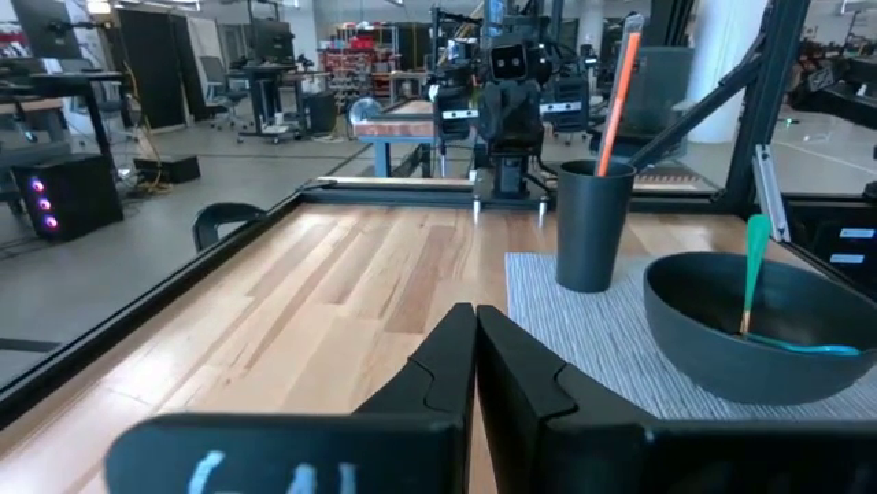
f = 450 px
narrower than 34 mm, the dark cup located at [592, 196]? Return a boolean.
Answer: False
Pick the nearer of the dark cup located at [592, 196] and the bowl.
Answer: bowl
